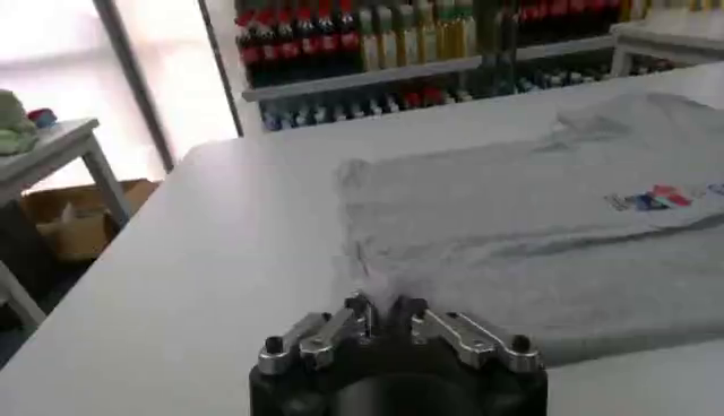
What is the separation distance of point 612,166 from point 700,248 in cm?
15.7

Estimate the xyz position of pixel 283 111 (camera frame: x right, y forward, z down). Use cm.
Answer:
(-34.2, 159.9, -43.4)

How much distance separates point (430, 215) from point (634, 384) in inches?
8.12

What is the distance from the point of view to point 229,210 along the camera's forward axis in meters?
0.447

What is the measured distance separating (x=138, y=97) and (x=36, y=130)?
1060 millimetres

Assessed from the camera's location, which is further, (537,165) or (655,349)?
(537,165)

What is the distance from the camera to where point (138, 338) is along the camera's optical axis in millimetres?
283

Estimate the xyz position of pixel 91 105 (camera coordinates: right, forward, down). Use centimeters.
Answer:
(-144.7, 196.8, -56.9)

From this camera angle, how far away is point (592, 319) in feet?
0.776

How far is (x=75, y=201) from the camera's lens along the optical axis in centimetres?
207.9

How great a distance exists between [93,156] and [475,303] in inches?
46.02

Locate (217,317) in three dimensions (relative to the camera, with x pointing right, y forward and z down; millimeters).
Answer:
(-115, 293, 82)

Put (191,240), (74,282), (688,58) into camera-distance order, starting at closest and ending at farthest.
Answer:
(191,240)
(688,58)
(74,282)

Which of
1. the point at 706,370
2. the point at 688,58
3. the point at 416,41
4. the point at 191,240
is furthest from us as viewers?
the point at 416,41

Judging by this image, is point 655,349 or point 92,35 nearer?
point 655,349

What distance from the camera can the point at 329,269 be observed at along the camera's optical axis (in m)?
0.327

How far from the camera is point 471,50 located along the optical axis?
53.66 inches

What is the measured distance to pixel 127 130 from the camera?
6.718 feet

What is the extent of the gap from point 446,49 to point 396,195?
1143mm

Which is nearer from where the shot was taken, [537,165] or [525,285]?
[525,285]

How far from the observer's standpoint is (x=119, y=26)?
1.757m

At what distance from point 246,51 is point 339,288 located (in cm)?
124.6

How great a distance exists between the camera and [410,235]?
0.340 metres
